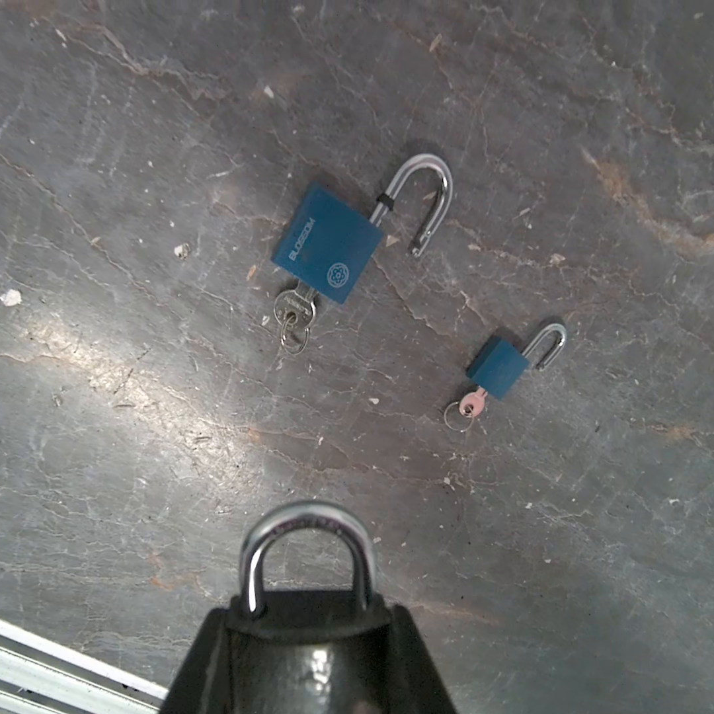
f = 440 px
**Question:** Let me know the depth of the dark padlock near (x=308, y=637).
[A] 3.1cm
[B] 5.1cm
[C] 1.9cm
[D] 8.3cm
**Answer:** D

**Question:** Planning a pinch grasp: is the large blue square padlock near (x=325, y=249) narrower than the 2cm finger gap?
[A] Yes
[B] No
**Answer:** B

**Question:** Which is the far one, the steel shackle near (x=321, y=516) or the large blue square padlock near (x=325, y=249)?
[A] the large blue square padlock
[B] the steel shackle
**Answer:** A

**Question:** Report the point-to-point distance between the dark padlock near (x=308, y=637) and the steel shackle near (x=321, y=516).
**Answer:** 2.1cm

